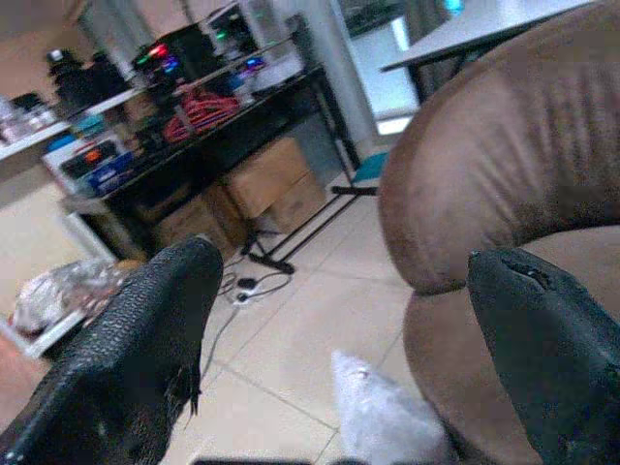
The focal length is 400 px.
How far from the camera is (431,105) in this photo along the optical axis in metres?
0.81

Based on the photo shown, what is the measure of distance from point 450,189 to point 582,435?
716 mm

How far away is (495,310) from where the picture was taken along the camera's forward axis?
87 mm

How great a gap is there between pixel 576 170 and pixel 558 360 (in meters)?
0.81

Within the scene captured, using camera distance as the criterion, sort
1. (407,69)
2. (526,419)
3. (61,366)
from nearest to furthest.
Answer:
1. (61,366)
2. (526,419)
3. (407,69)

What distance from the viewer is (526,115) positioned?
744 mm

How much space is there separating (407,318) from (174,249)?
2.488 ft

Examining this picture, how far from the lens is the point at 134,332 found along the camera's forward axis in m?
0.06

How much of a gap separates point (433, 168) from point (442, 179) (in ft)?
0.09

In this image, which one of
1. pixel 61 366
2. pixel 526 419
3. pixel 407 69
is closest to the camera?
pixel 61 366

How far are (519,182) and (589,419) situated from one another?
79.7 cm

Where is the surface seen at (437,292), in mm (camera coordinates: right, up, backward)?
(246, -120, -787)

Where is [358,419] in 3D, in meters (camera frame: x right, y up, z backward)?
(0.075, -0.317, -0.662)

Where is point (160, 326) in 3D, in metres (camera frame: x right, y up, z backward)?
(-0.027, -0.017, -0.068)

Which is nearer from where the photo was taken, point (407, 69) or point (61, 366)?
point (61, 366)

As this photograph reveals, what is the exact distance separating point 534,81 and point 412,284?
449mm

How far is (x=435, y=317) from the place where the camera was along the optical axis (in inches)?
28.94

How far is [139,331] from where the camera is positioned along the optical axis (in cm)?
6.3

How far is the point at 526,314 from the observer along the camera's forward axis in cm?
7.6

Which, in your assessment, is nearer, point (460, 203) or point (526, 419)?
point (526, 419)

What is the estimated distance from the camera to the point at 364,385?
683mm

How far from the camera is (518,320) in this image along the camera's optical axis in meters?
0.08

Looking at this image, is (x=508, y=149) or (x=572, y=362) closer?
(x=572, y=362)
